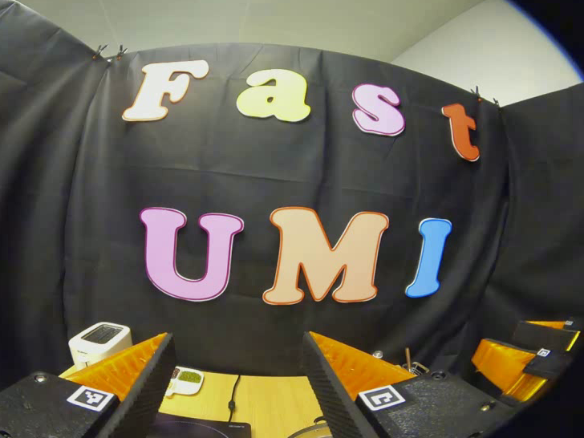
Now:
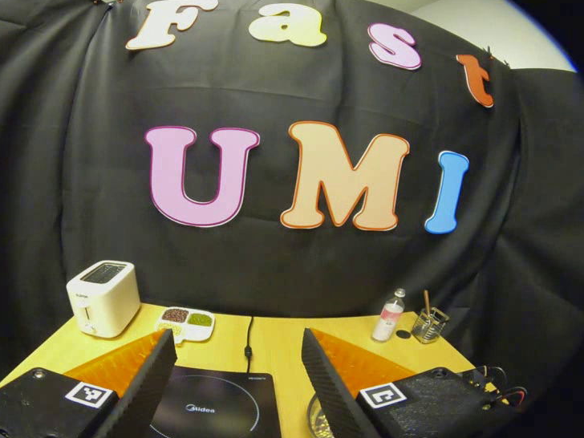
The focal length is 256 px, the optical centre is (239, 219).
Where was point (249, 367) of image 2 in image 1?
[230, 417]
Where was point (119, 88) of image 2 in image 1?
[116, 163]
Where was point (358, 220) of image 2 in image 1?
[338, 294]
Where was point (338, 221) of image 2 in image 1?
[318, 297]
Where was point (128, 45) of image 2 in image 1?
[124, 115]
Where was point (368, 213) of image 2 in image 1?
[347, 288]
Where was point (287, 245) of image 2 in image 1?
[271, 317]
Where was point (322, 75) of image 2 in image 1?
[304, 153]
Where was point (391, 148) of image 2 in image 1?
[370, 225]
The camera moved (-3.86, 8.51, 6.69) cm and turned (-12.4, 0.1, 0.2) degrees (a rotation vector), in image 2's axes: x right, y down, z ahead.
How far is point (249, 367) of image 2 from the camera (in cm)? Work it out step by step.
In image 1: (230, 417)
Lens distortion: too large to triangulate
Depth ≈ 47.7 cm
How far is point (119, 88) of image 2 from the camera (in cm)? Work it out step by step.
In image 1: (116, 163)
Lens distortion: too large to triangulate
Depth ≈ 61.9 cm
